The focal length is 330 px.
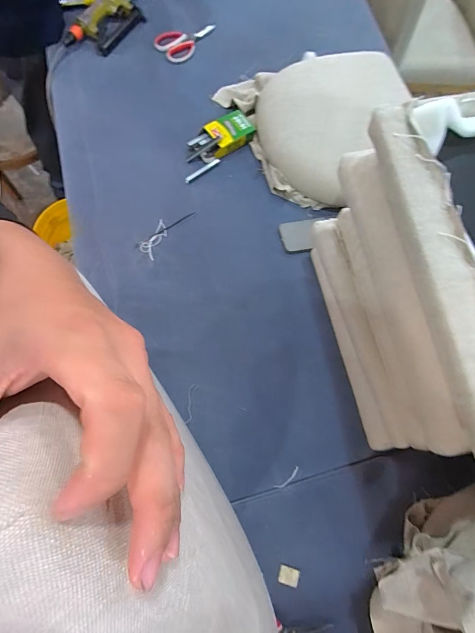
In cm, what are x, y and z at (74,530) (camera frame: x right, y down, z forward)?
(-6.1, 8.0, 12.4)

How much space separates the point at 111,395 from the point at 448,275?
38.5cm

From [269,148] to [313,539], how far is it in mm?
868

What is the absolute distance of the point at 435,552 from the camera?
1.485ft

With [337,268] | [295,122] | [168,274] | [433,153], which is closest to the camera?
[433,153]

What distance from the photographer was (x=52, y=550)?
0.389 feet

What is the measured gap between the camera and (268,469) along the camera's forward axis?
2.143ft

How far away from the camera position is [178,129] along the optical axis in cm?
84.8

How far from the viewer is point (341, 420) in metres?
0.676

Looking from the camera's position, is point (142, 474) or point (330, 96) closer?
point (142, 474)

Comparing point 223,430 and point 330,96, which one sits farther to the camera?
point 330,96

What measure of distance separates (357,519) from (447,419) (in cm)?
33.4

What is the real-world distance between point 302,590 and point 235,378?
0.388 m

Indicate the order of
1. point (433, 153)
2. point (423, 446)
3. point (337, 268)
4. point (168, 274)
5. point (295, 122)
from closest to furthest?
1. point (433, 153)
2. point (423, 446)
3. point (337, 268)
4. point (168, 274)
5. point (295, 122)

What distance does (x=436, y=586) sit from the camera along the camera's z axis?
1.428ft

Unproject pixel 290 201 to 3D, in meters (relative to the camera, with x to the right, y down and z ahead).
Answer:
(0.132, -0.286, 0.824)

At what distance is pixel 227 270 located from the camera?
0.757m

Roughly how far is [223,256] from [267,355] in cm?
24.9

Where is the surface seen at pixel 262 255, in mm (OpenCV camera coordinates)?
(58, -143, 774)

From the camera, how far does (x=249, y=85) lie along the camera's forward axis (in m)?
0.911

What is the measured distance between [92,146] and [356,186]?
67.9 centimetres

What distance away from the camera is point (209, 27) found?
95.7 cm
